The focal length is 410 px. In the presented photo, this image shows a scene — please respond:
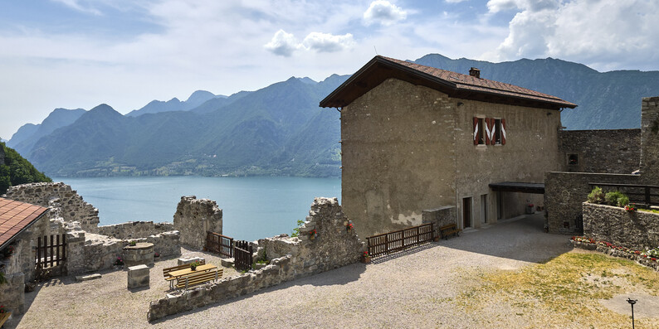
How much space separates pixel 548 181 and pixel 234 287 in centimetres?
1535

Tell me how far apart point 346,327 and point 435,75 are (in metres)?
13.6

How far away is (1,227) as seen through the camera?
10.1m

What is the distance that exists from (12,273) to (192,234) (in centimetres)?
861

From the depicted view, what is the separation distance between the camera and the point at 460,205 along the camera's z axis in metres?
19.5

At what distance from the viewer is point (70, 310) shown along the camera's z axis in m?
11.2

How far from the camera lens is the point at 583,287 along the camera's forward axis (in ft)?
38.7

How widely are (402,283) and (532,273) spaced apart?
4.29m

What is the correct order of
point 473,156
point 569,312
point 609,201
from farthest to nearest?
point 473,156 > point 609,201 > point 569,312

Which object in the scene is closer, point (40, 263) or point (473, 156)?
point (40, 263)

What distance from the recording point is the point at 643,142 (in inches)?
708

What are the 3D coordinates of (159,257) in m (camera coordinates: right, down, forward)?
(-6.80, 3.68, 16.88)

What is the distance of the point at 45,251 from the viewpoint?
13853 millimetres

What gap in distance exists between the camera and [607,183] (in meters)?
17.4

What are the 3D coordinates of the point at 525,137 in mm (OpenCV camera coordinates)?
(11754, -1679, 23818)

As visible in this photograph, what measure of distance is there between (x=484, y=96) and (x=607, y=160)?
1180 centimetres

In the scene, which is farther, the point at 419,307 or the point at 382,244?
the point at 382,244

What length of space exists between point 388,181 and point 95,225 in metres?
15.1

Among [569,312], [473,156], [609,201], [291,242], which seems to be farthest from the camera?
[473,156]

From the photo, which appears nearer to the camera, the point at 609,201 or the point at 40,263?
the point at 40,263

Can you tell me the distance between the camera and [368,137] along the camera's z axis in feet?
75.5

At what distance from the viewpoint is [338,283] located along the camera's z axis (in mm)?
12930

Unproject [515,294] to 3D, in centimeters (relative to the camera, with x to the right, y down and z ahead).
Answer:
(517, 357, 1138)
